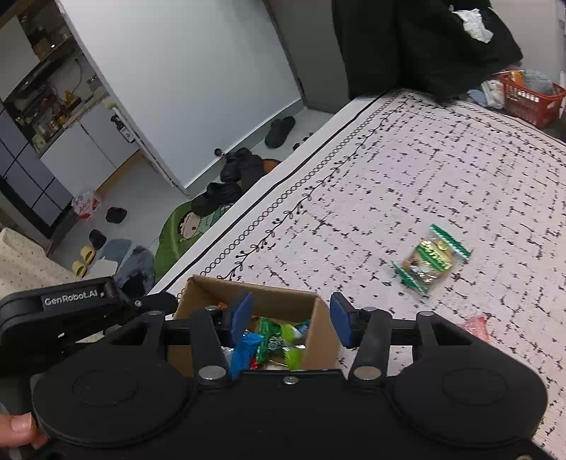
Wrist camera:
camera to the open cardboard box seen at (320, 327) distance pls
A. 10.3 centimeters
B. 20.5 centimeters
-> B
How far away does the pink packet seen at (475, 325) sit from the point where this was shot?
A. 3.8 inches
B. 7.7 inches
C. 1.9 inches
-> B
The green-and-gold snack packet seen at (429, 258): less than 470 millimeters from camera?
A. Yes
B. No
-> A
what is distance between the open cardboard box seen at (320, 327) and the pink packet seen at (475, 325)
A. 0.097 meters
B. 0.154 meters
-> B
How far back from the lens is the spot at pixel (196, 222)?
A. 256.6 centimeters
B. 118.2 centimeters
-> B
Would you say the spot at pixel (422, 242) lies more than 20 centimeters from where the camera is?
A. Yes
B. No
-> A
